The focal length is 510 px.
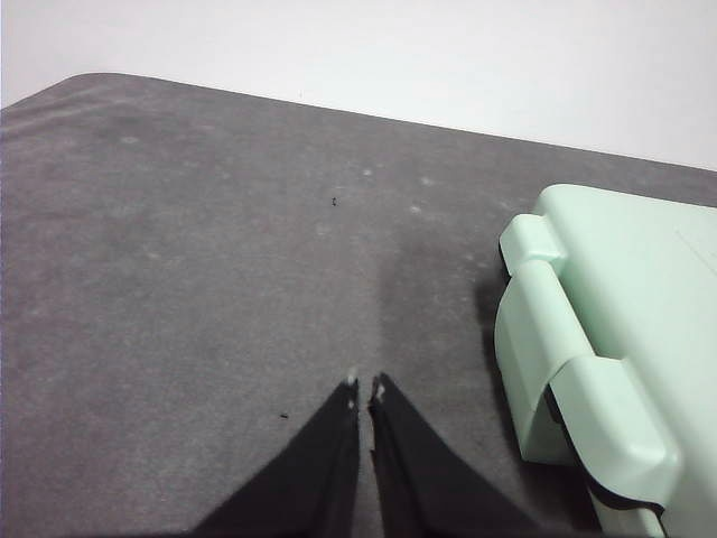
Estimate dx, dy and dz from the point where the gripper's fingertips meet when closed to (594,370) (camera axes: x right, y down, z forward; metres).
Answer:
(0.089, 0.010, 0.079)

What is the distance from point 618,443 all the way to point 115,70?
71.4cm

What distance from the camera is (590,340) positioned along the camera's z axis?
22.9 centimetres

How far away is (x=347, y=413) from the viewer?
0.327 feet

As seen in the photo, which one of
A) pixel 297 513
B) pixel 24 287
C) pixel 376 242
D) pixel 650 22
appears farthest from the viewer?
pixel 650 22

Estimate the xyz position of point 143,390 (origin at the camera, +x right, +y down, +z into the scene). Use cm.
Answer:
(-11.1, 6.0, 25.4)

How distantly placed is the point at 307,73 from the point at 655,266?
1.728 feet

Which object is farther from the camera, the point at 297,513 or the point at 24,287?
the point at 24,287

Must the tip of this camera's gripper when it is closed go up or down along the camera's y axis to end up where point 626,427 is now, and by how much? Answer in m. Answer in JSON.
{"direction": "down", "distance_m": 0.026}

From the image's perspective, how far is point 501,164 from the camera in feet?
2.00

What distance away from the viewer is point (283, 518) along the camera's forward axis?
69 mm

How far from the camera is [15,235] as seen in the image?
0.34 meters

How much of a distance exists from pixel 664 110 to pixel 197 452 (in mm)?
721

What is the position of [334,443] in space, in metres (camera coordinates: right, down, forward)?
(-0.006, 0.030, 0.088)

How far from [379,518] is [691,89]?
27.71 inches

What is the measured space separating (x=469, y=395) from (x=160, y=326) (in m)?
0.18

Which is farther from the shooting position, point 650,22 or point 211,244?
point 650,22

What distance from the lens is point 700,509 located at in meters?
0.16

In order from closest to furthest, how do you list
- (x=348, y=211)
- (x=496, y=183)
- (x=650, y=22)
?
(x=348, y=211), (x=496, y=183), (x=650, y=22)

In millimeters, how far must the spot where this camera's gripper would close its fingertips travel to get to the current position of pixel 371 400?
143

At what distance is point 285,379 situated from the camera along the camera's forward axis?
0.27 m

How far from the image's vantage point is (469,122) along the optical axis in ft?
2.29

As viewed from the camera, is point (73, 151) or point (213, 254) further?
point (73, 151)

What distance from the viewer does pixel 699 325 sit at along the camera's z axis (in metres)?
0.22

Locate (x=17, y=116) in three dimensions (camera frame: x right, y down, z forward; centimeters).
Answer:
(-34.8, -15.3, 50.7)

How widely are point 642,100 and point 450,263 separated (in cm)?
46.2

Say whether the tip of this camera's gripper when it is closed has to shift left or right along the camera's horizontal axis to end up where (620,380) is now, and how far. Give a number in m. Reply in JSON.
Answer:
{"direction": "right", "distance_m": 0.097}
